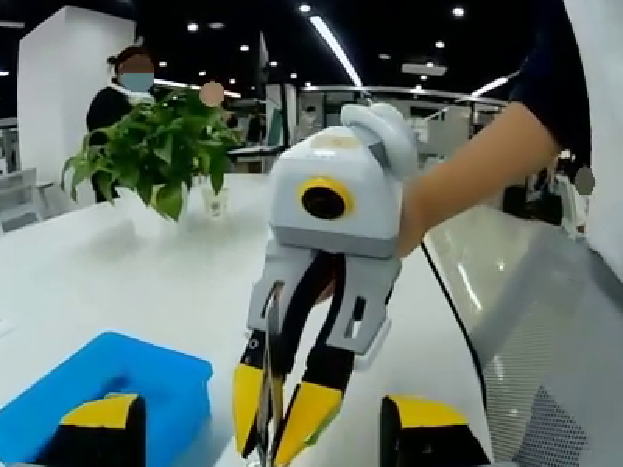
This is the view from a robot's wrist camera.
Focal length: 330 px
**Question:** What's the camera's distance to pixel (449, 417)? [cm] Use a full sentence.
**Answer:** In camera coordinates, pixel (449, 417) has a depth of 8.5 cm.

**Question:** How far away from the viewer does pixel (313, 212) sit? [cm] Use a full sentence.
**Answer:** Pixel (313, 212) lies at roughly 17.3 cm from the camera.

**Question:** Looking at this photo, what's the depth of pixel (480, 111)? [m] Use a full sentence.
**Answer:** The camera is separated from pixel (480, 111) by 5.039 m.

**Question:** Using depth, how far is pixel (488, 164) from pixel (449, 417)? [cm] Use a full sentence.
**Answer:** distance from pixel (488, 164) to pixel (449, 417) is roughly 23.2 cm

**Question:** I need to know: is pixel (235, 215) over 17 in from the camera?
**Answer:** yes

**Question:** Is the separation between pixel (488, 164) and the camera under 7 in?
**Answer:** no

